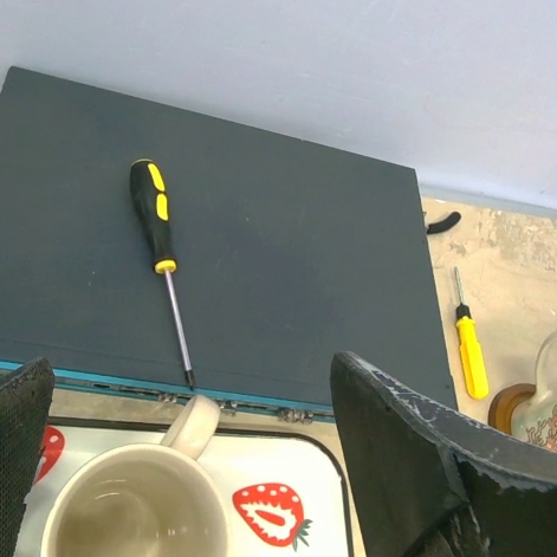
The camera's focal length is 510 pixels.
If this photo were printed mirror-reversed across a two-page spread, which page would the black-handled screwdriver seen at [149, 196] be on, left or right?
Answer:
right
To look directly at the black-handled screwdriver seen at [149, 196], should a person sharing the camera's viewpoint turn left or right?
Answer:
left
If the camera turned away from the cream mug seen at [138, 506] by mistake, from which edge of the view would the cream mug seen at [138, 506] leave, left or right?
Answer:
left
